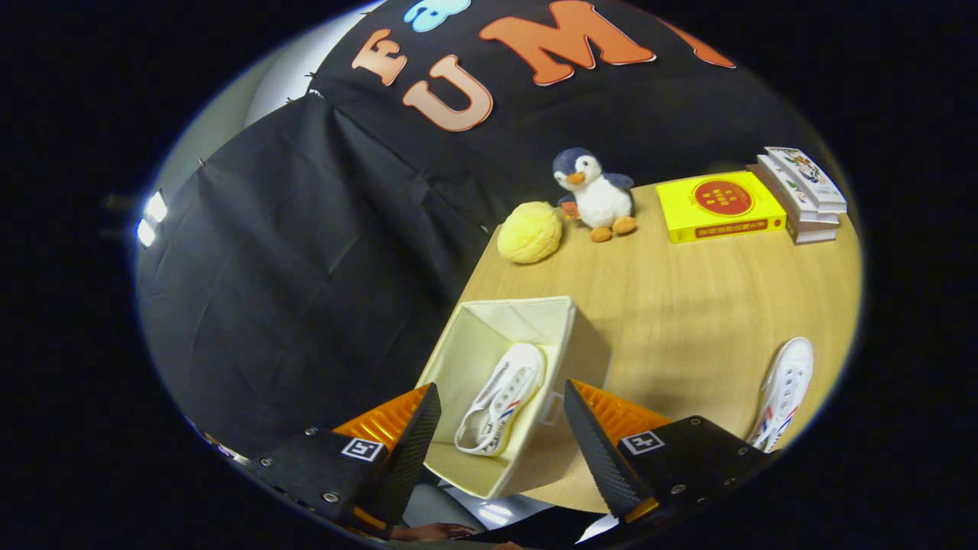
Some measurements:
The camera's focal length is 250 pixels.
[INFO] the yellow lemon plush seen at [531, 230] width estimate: 13.6 centimeters.
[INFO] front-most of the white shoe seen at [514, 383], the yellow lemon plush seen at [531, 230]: The white shoe.
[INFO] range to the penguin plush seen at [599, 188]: 42.0 centimeters.
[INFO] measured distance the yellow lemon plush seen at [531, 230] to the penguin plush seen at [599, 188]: 17.3 centimeters.
